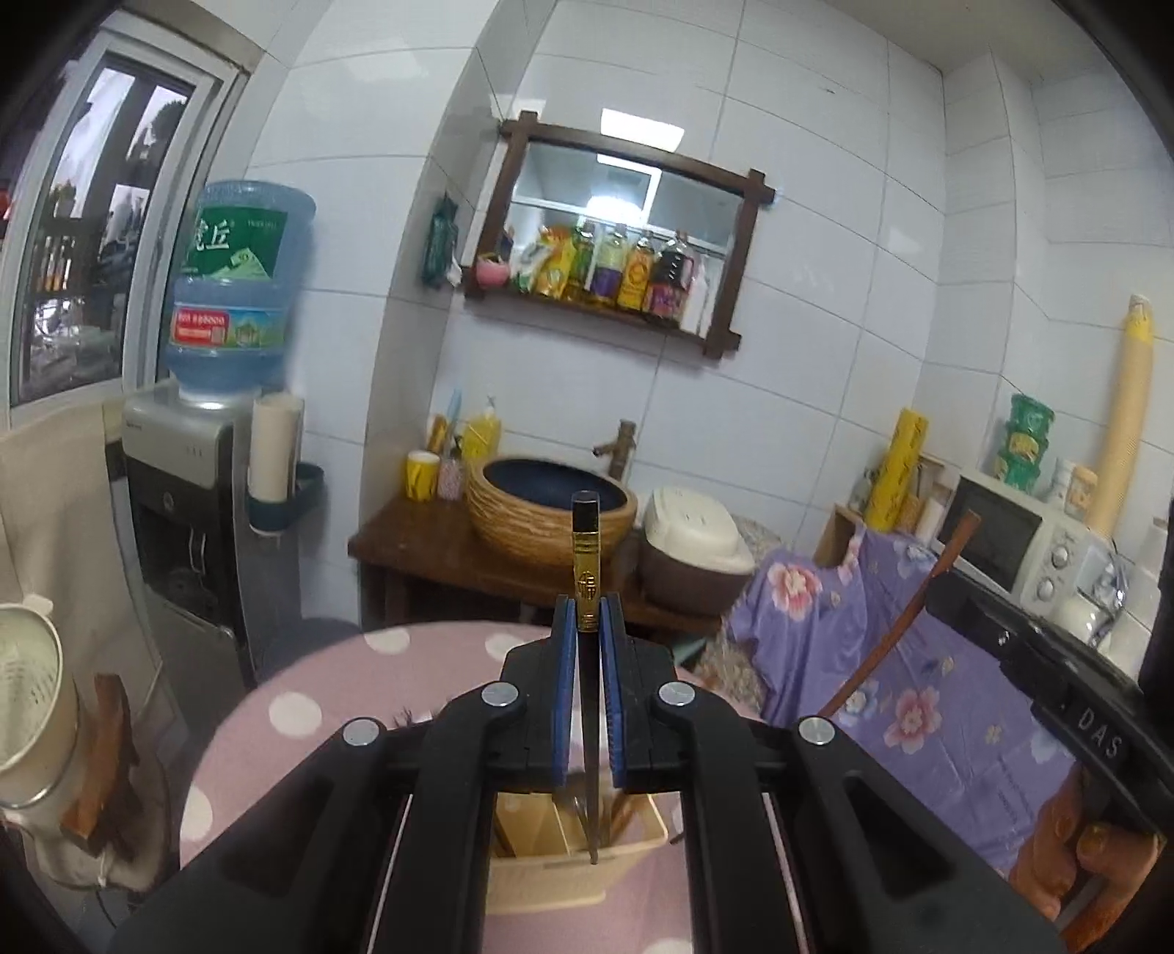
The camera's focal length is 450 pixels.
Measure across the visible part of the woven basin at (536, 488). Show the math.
True size ~ 34.9 cm
Edges: (467, 500), (632, 526)
Size in pixels = sqrt((632 - 467)**2 + (526 - 500)**2) = 167 px
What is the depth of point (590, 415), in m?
1.215
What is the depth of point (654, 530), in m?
0.854
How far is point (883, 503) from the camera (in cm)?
108.7
